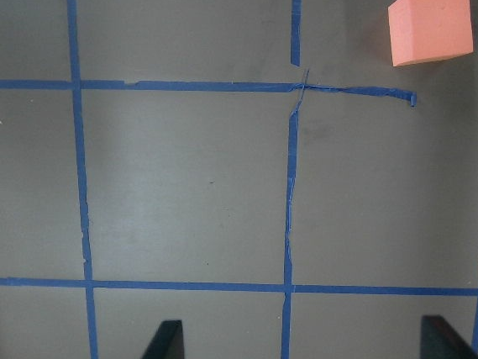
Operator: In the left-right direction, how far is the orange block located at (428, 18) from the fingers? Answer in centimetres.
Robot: Right 13.3 cm
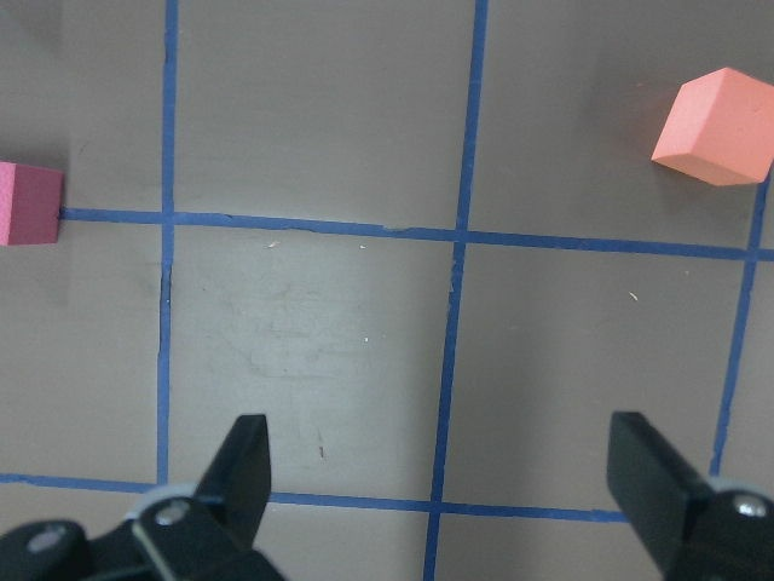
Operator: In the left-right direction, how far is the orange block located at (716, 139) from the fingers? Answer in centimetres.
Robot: Right 20.5 cm
